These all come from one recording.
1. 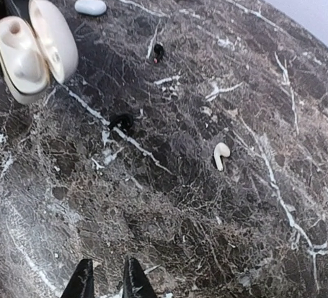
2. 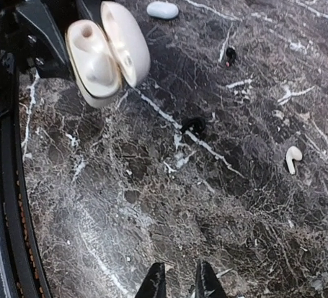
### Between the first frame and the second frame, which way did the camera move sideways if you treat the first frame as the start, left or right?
Left.

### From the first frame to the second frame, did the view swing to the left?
Yes.

